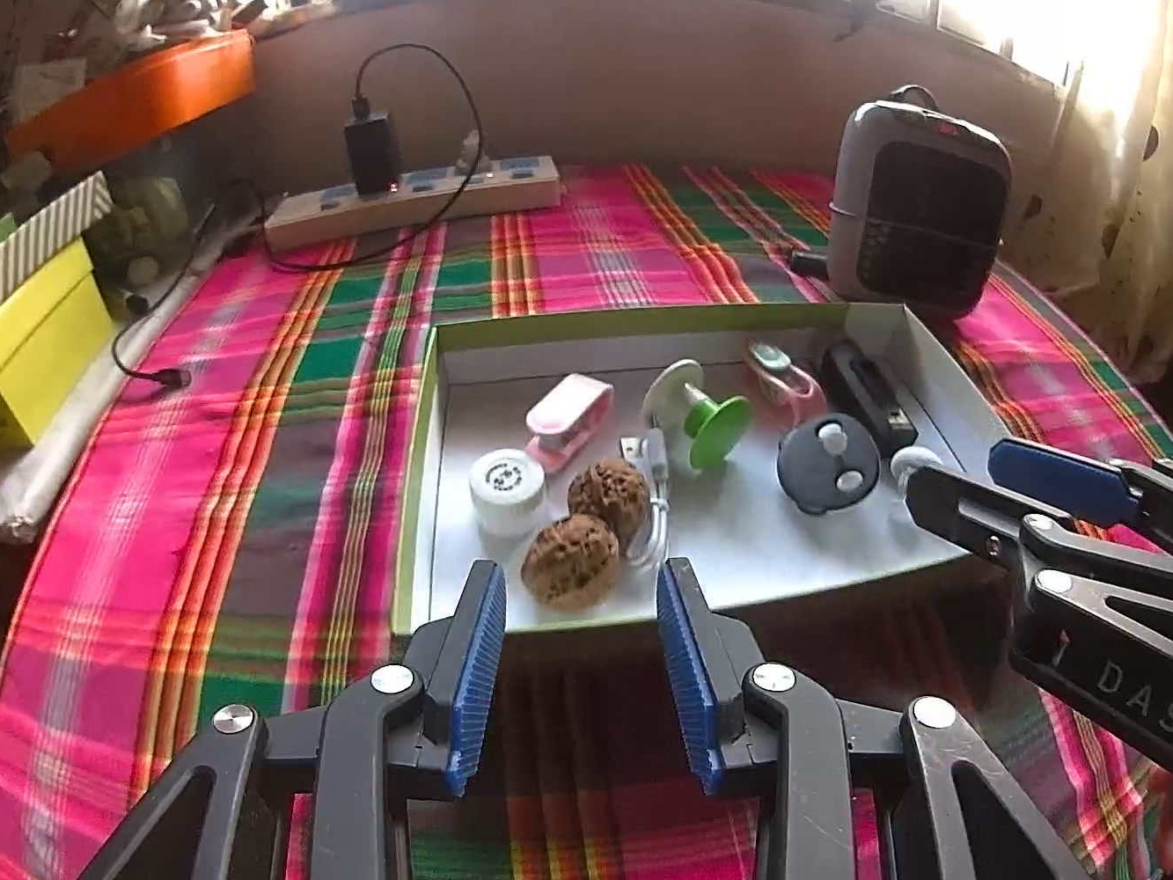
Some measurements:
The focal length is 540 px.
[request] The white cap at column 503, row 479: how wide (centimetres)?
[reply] 2.6 centimetres.
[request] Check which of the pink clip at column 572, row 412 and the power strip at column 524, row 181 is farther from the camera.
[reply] The power strip.
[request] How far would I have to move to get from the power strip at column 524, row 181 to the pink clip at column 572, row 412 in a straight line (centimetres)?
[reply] 28.2 centimetres.
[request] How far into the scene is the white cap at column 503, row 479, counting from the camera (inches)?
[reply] 7.4 inches.
